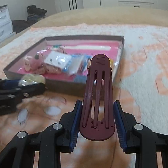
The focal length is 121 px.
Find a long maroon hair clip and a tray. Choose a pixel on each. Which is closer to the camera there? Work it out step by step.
Long maroon hair clip: pixel (98, 90), depth ~ 12.2 cm
Tray: pixel (60, 80), depth ~ 20.5 cm
Comparison: 12.2 < 20.5
Answer: long maroon hair clip
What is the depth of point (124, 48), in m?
0.35
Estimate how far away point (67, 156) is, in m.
0.12
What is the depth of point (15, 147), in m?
0.05
